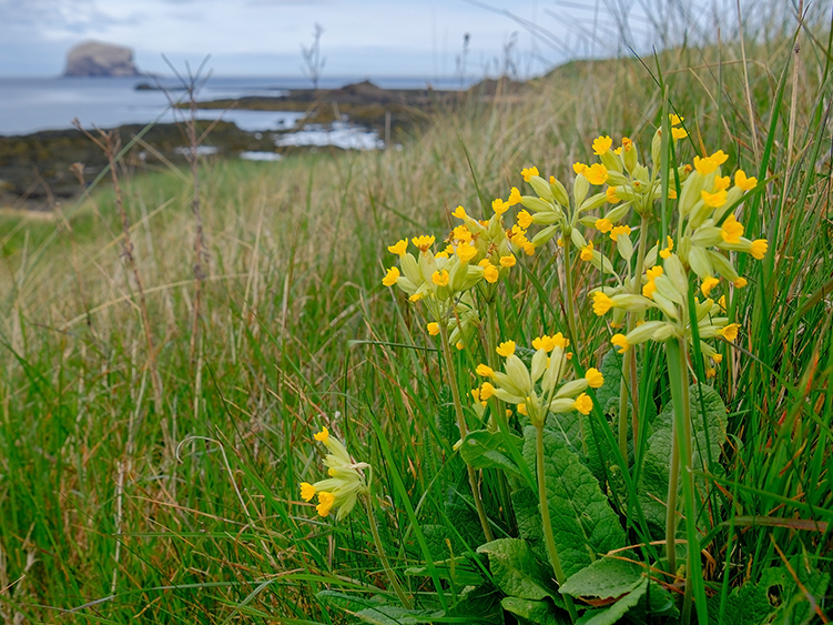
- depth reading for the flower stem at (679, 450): 526 mm
